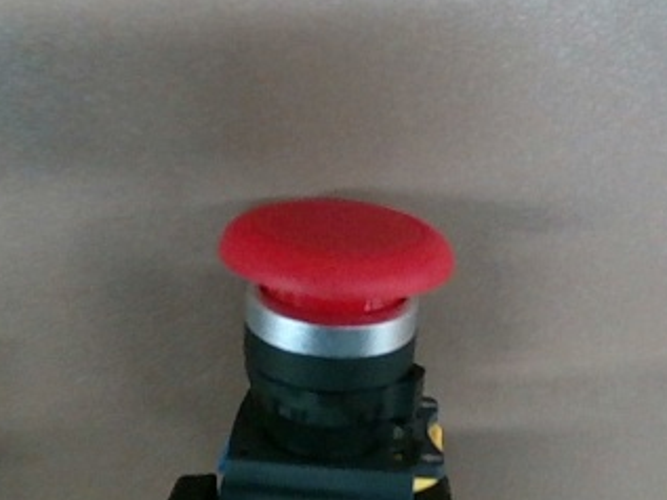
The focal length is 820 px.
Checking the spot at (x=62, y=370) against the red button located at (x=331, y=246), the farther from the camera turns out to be the spot at (x=62, y=370).
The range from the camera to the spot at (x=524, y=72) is 14.3 centimeters.
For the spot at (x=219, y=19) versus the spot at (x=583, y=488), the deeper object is the spot at (x=583, y=488).
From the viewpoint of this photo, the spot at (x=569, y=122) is 14.5 centimeters away.
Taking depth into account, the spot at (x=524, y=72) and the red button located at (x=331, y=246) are 4.8 centimeters apart.
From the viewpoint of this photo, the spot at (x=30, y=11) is 14.7 centimeters away.
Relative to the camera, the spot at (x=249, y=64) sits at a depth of 14.7 centimeters.
